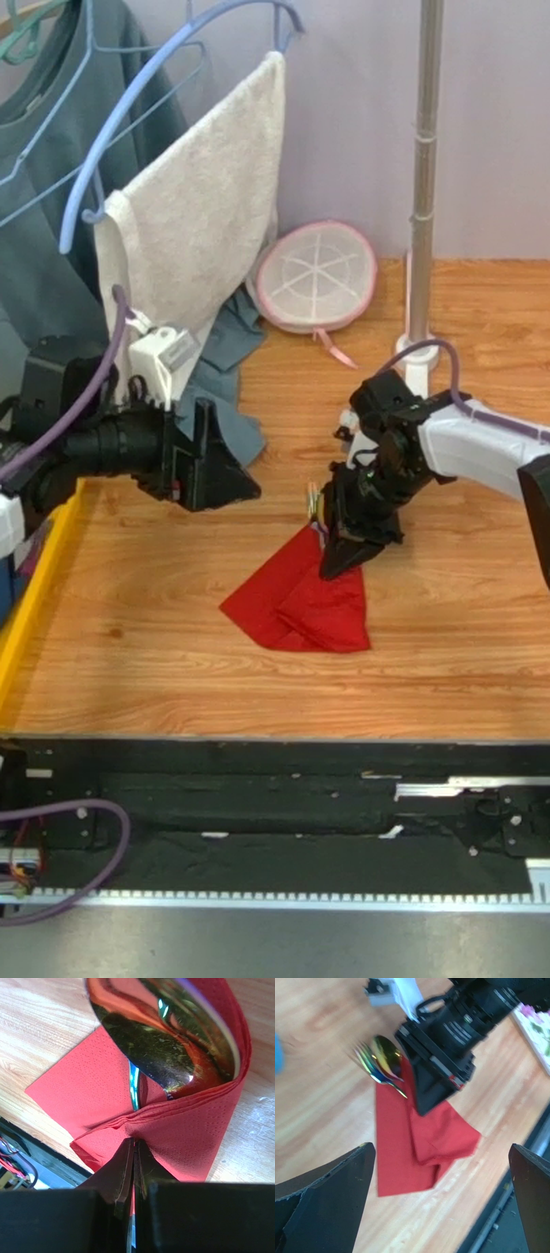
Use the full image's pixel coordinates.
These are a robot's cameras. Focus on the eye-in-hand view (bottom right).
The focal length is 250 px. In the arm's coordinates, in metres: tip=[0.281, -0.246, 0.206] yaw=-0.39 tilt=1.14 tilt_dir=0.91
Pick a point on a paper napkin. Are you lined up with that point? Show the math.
Paper napkin: pixel (424, 1144)
Going straight down, the gripper lands at: (363, 1156)
Offset right in the image ≈ 0.087 m
Offset up in the image ≈ 0.020 m
Image right, in the arm's axes = (cos(yaw), sin(yaw)) = (cos(-0.39), sin(-0.39)) = (0.925, -0.380)
Image up, in the arm's axes = (-sin(yaw), cos(yaw)) = (0.380, 0.925)
Move = offset right · image right + offset up · image up = 0.087 · (0.925, -0.380) + 0.020 · (0.380, 0.925) = (0.088, -0.015) m
New position = tip + move = (0.281, -0.246) + (0.088, -0.015) = (0.369, -0.261) m
Length of the move = √(0.088² + (-0.015)²) = 0.089 m
Lined up (within 0.02 m)? 0.089 ≥ 0.02, so no
